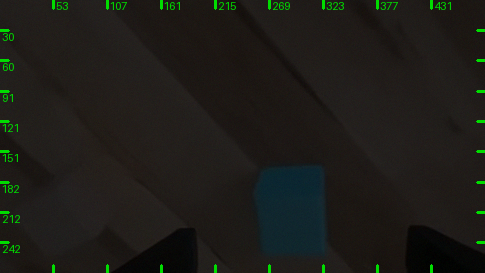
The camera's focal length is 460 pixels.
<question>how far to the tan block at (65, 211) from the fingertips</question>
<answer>142 mm</answer>
